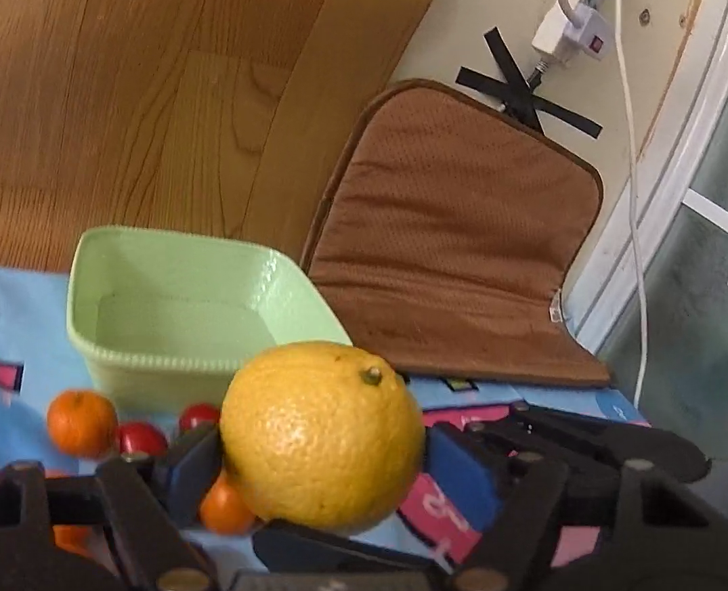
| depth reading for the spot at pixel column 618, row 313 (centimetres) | 64.9 |
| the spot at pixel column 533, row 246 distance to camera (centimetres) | 60.1 |
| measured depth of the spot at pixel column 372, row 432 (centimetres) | 12.2 |
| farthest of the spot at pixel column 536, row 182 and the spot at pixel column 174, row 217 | spot at pixel column 536, row 182 |
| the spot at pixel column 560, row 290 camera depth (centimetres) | 67.6 |
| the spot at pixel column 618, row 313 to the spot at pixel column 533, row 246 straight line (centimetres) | 17.7 |
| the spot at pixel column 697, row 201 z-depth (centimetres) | 55.3 |
